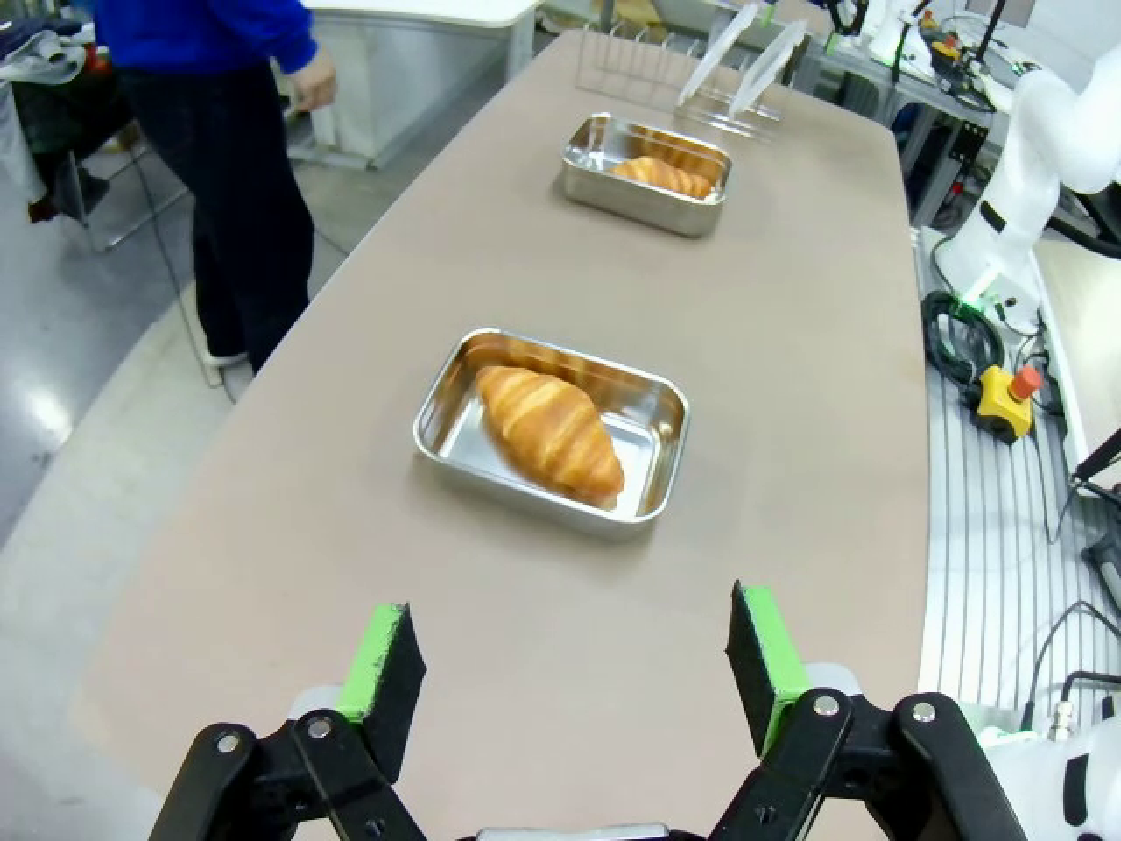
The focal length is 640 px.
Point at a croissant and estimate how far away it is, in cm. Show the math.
Pixel: (547, 421)
Endpoints: (508, 366), (601, 502)
Span in pixels = √((601 − 508)² + (502 − 366)²) = 165 px
Physical span ≈ 12.9 cm
Distance = focal length × physical span / span in pixels = 640 × 12.9 / 165 = 50.0 cm
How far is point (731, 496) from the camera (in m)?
0.494
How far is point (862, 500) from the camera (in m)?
0.503
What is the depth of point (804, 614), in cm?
44.3
